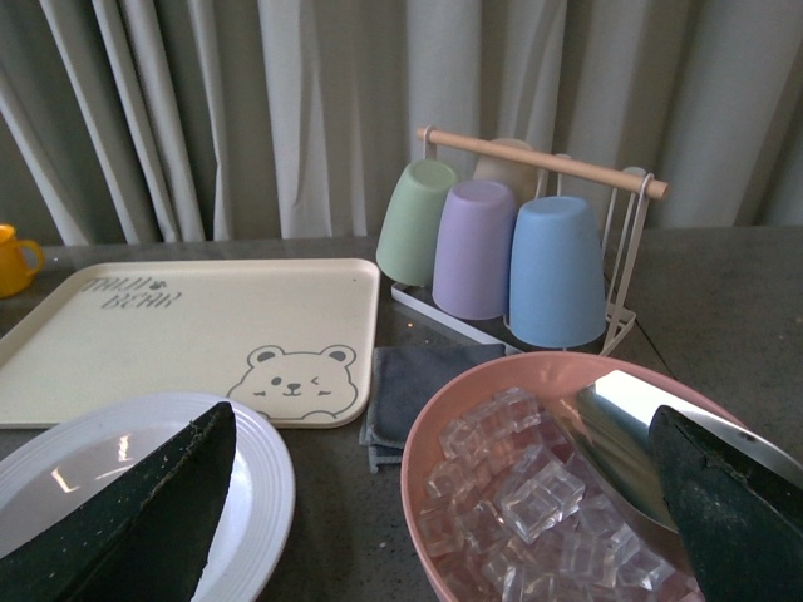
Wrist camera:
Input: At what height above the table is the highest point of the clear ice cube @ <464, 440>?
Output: The top of the clear ice cube @ <464, 440> is 7.0 cm above the table.
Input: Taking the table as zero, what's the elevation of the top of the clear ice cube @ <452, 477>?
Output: The top of the clear ice cube @ <452, 477> is 6.6 cm above the table.
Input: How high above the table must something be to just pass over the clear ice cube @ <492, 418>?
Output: Measured up from the table, the highest point of the clear ice cube @ <492, 418> is at 7.3 cm.
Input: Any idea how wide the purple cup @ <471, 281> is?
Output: The true width of the purple cup @ <471, 281> is 6.1 cm.
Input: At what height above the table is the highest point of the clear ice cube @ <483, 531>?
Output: Measured up from the table, the highest point of the clear ice cube @ <483, 531> is at 5.8 cm.
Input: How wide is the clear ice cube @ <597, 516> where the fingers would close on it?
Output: The real width of the clear ice cube @ <597, 516> is roughly 1.9 cm.
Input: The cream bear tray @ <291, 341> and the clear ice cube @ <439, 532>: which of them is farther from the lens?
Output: Of the cream bear tray @ <291, 341> and the clear ice cube @ <439, 532>, the more remote from the camera is the cream bear tray.
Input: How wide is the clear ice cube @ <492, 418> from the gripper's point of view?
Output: The physical width of the clear ice cube @ <492, 418> comes out to 2.3 cm.
